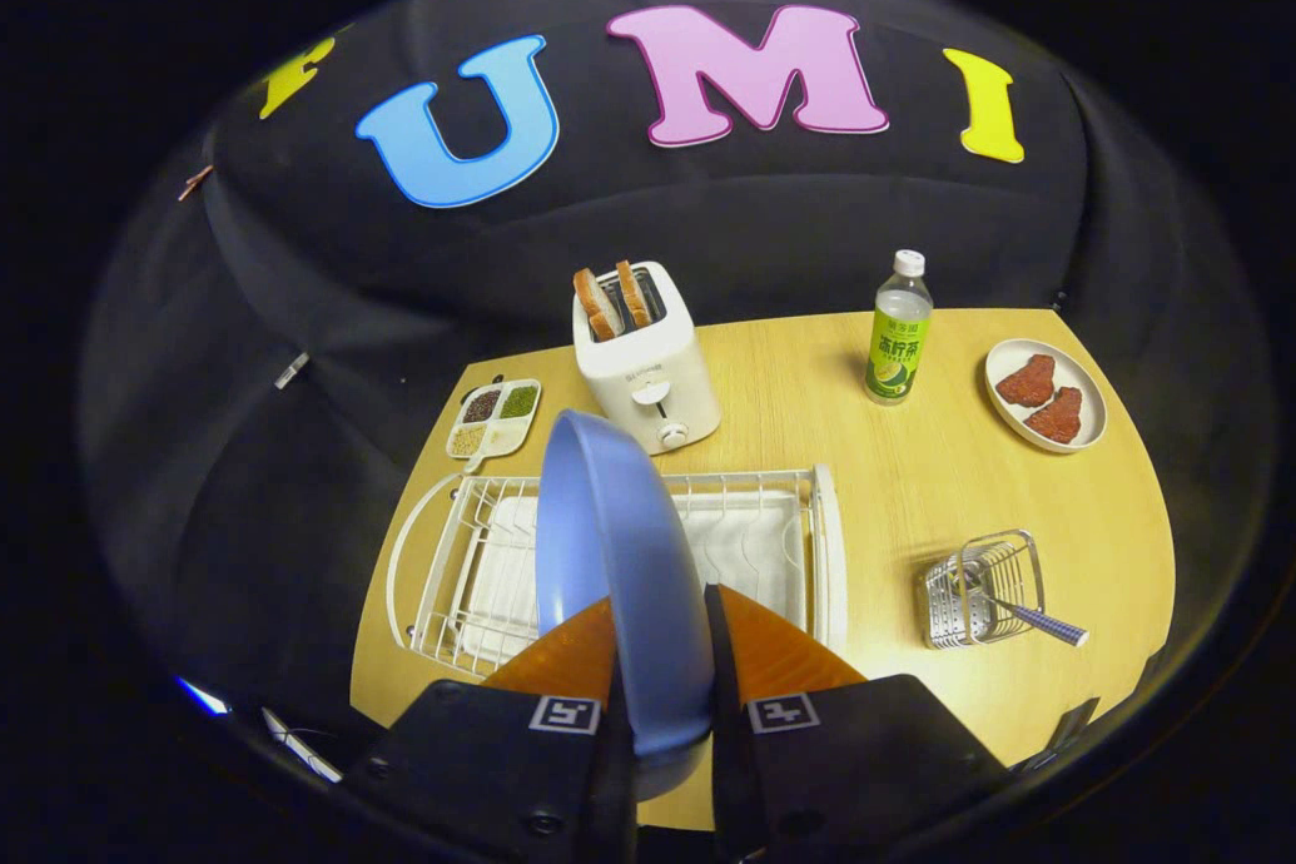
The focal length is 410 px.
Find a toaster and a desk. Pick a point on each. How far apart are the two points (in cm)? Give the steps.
Toaster: at (644, 363), depth ≈ 36.5 cm
Desk: at (944, 462), depth ≈ 38.4 cm
Gap in the image plane ≈ 34.2 cm
Depth gap = 38.4 - 36.5 = 1.9 cm
Total distance = sqrt(gap in the image plane^2 + depth gap^2) = sqrt(34.2^2 + 1.9^2) = 34.3 cm
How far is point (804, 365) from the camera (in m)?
0.526
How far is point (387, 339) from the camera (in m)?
0.676
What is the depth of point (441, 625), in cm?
36.5
